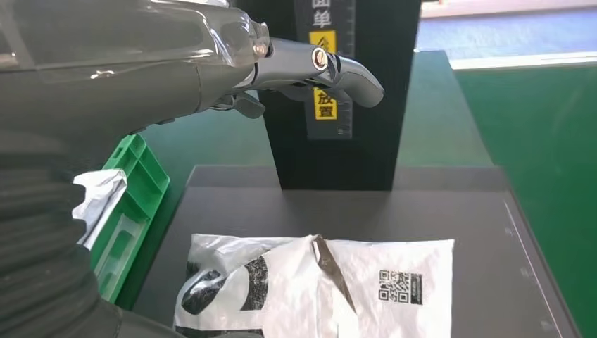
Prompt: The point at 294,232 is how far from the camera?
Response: It's 34.2 centimeters away.

